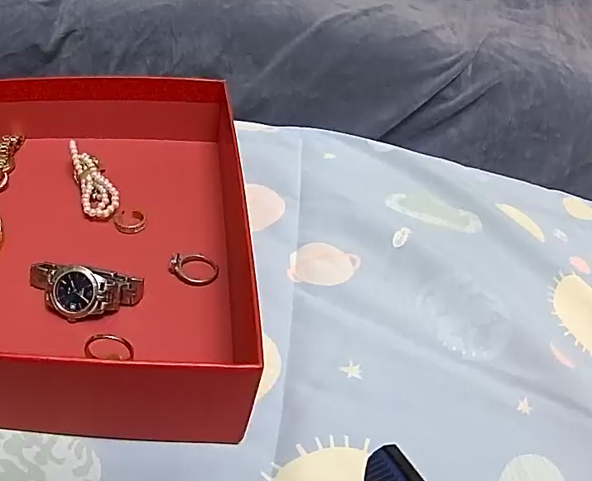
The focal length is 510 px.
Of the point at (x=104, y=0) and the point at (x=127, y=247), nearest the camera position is the point at (x=127, y=247).
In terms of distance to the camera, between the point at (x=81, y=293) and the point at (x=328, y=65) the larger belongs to the point at (x=328, y=65).
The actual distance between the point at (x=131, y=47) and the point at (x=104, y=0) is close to 0.10m.
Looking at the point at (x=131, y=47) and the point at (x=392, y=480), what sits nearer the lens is the point at (x=392, y=480).
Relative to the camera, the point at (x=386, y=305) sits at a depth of 0.26m.
